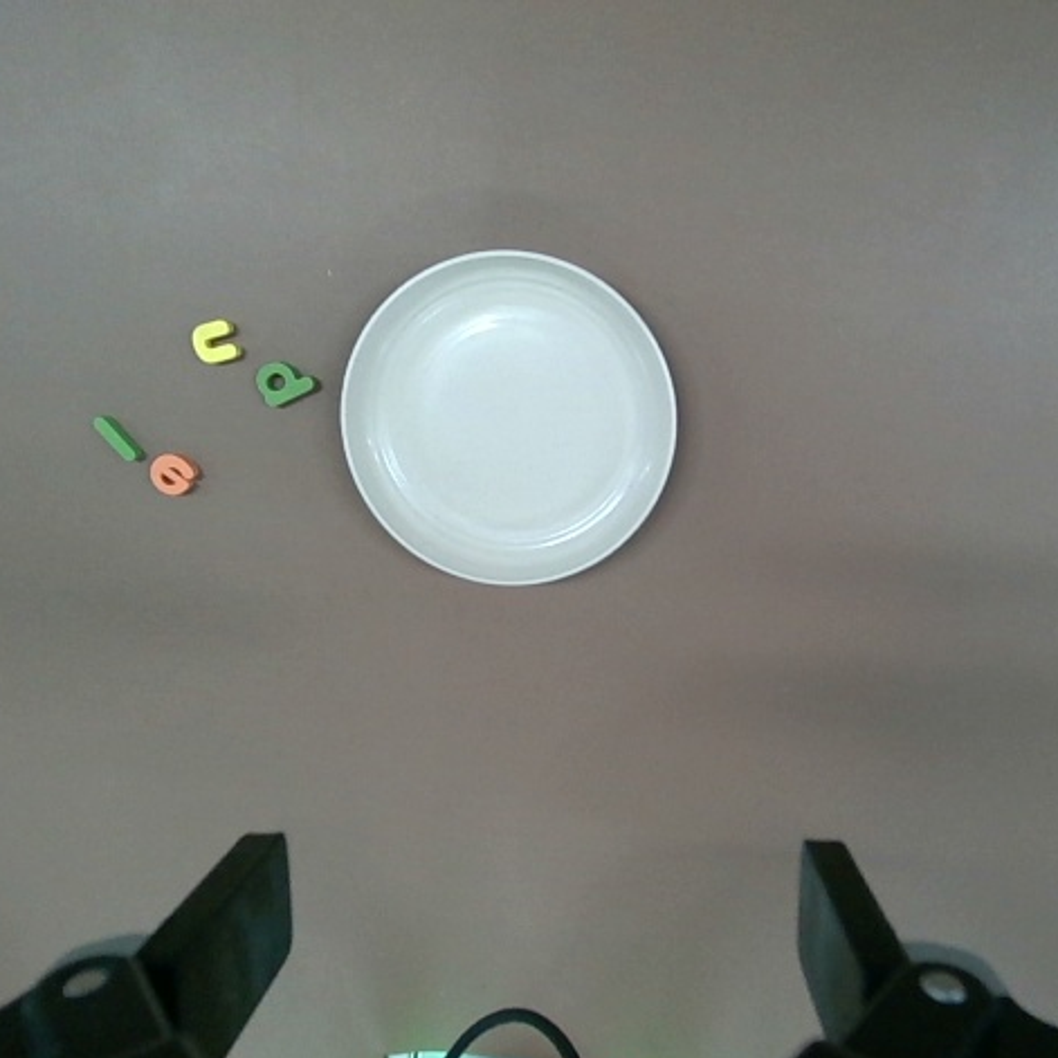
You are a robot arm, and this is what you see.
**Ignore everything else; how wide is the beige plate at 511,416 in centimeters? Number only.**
20.2

